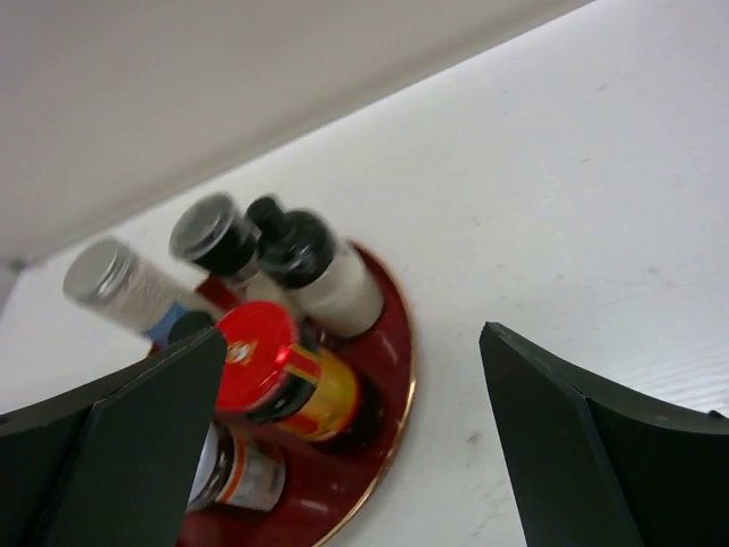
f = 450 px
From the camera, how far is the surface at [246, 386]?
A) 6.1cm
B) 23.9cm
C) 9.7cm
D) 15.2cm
B) 23.9cm
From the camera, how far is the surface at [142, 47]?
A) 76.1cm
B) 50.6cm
B) 50.6cm
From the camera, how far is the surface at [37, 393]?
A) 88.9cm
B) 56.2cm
B) 56.2cm
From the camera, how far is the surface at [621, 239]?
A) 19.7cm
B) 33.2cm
B) 33.2cm
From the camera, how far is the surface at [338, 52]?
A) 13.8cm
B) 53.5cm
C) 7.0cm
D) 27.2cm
B) 53.5cm
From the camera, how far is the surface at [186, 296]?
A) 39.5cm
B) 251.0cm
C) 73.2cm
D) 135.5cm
A) 39.5cm
